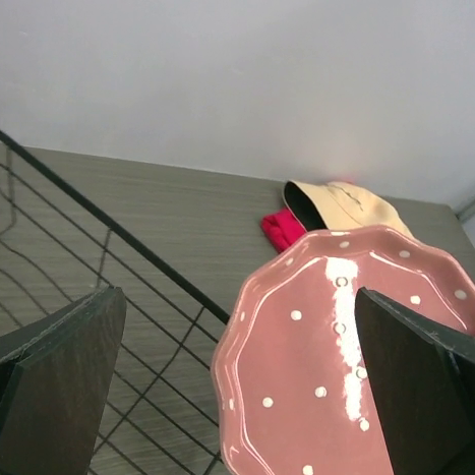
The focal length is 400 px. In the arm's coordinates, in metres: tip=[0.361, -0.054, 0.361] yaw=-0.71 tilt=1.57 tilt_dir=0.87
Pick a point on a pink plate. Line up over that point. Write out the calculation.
Pink plate: at (300, 426)
Where the gripper would land: (113, 469)
Offset right in the image ~ 0.080 m
Offset up in the image ~ -0.012 m, ignoring height (the point only appears above the landing spot because of the viewpoint)
Image right, in the arm's axes = (cos(yaw), sin(yaw)) = (cos(-0.71), sin(-0.71)) = (0.758, -0.652)
Image up, in the arm's axes = (-sin(yaw), cos(yaw)) = (0.652, 0.758)
Move = offset right * image right + offset up * image up = 0.080 * (0.758, -0.652) + (-0.012) * (0.652, 0.758) = (0.053, -0.061) m
Goal = tip + move = (0.361, -0.054) + (0.053, -0.061) = (0.414, -0.115) m
Length of the move = sqrt(0.053**2 + (-0.061)**2) = 0.081 m
Lined up before moving (within 0.02 m)? 0.081 >= 0.02, so no
